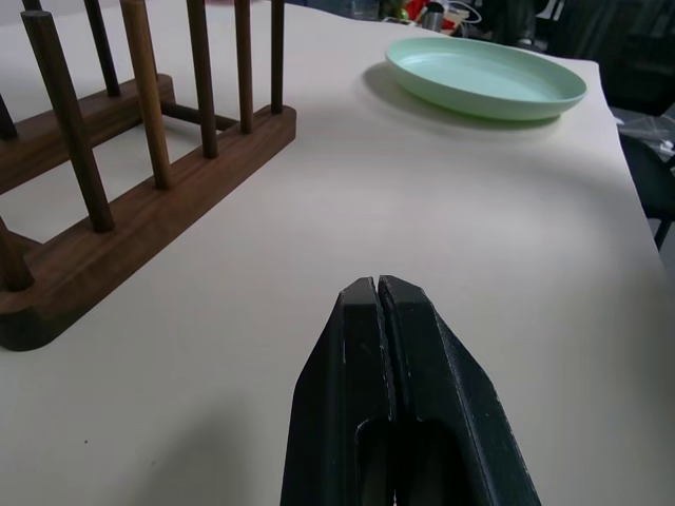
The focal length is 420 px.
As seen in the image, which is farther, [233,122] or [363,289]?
[233,122]

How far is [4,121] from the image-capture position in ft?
0.69

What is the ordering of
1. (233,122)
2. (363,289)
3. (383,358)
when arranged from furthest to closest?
(233,122) > (363,289) > (383,358)

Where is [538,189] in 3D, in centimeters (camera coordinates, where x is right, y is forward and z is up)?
(13.3, 27.2, 4.3)

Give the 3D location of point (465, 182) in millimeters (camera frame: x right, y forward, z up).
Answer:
(82, 266, 46)

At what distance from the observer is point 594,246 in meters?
0.23

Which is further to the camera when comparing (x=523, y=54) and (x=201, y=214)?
(x=523, y=54)

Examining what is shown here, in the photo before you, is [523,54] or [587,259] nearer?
[587,259]

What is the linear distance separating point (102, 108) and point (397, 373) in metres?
0.26

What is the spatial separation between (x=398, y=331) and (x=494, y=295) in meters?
0.13

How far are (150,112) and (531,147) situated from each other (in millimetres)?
278

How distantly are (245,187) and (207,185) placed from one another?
0.03 metres

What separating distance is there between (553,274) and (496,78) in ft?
1.04

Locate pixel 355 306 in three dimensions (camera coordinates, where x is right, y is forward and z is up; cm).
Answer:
(0.3, 7.9, -1.0)

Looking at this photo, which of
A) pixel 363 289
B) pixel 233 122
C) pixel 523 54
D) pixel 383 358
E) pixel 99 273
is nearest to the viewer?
pixel 383 358

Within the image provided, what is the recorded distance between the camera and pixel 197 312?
162 mm

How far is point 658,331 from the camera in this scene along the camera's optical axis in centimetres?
18.4

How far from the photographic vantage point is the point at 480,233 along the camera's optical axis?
0.23m

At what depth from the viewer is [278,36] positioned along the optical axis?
246 millimetres

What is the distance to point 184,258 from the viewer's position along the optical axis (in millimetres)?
185

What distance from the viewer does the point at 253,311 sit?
0.17m

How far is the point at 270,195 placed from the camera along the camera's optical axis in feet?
0.76

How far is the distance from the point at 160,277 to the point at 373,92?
0.28m
